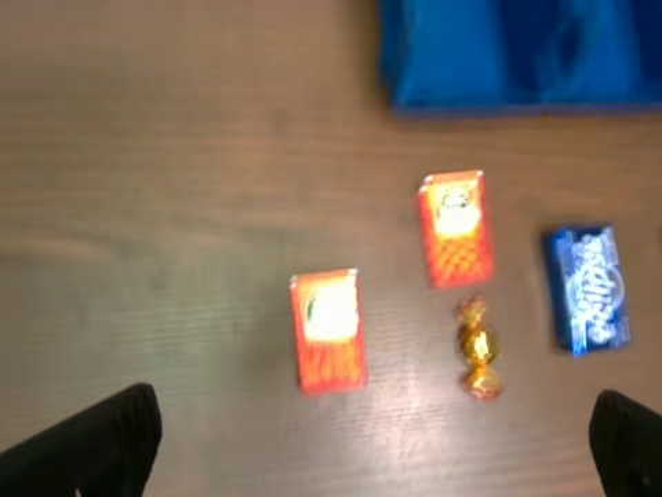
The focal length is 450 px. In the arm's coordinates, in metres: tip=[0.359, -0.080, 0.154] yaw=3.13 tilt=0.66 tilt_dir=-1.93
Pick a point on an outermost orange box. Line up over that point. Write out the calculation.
Outermost orange box: pixel (330, 329)
Spot straight below the gripper: (312, 353)
Gap right in the image ~ 0.010 m
Gap up in the image ~ 0.014 m
Image right, in the arm's axes = (cos(yaw), sin(yaw)) = (cos(3.13), sin(3.13)) = (-1.000, 0.012)
Image up, in the arm's axes = (-sin(yaw), cos(yaw)) = (-0.012, -1.000)
Move = gap right * image right + gap up * image up = 0.010 * (-1.000, 0.012) + 0.014 * (-0.012, -1.000) = (-0.010, -0.014) m
Target = tip + move = (0.359, -0.080) + (-0.010, -0.014) = (0.349, -0.094) m
Distance to move = sqrt((-0.010)**2 + (-0.014)**2) = 0.017 m
Already lined up (within 0.02 m)? 0.017 < 0.02, so yes
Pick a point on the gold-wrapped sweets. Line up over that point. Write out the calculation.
Gold-wrapped sweets: pixel (482, 349)
Spot straight below the gripper: (312, 353)
Gap right in the image ~ 0.101 m
Gap up in the image ~ 0.003 m
Image right, in the arm's axes = (cos(yaw), sin(yaw)) = (cos(3.13), sin(3.13)) = (-1.000, 0.012)
Image up, in the arm's axes = (-sin(yaw), cos(yaw)) = (-0.012, -1.000)
Move = gap right * image right + gap up * image up = 0.101 * (-1.000, 0.012) + 0.003 * (-0.012, -1.000) = (-0.101, -0.002) m
Target = tip + move = (0.359, -0.080) + (-0.101, -0.002) = (0.258, -0.082) m
Distance to move = sqrt((-0.101)**2 + (-0.002)**2) = 0.101 m
Already lined up (within 0.02 m)? 0.101 >= 0.02, so no
